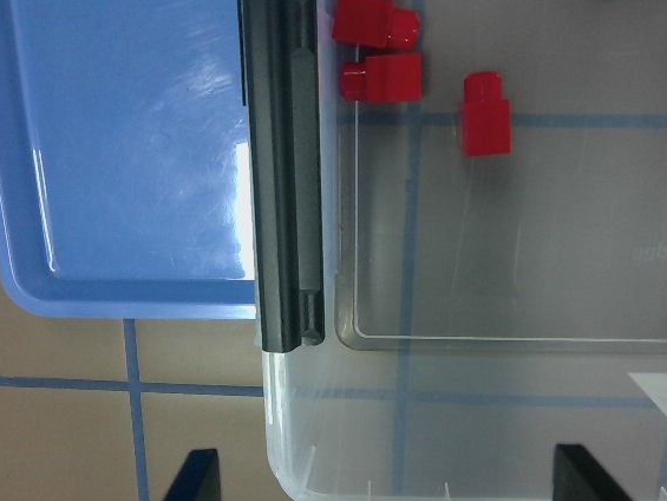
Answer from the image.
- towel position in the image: Towel not visible.
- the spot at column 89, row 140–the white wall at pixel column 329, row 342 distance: No white wall in view.
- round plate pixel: Not in frame.
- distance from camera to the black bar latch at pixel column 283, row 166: 26.0 centimetres.
